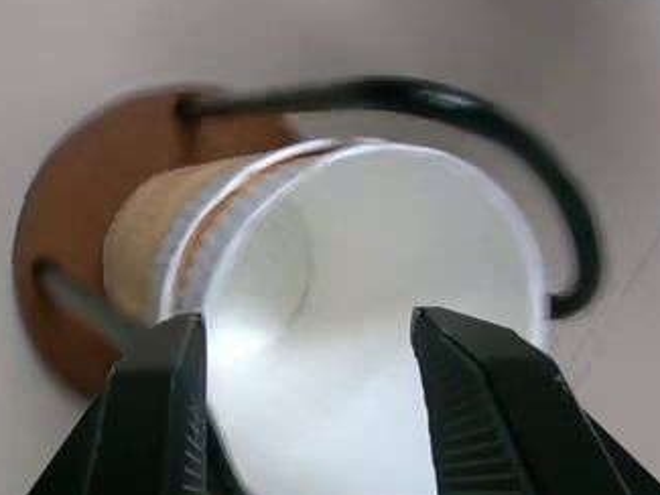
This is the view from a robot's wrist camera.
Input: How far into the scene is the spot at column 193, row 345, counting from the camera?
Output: Somewhere near 8.9 cm.
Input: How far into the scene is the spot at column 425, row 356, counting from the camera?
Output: Somewhere near 9.7 cm.
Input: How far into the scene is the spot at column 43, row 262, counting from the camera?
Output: Somewhere near 22.1 cm.
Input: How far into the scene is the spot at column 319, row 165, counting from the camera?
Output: Somewhere near 15.7 cm.
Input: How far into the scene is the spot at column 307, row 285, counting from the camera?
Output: Somewhere near 21.8 cm.
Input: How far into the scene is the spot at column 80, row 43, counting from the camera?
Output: Somewhere near 22.1 cm.
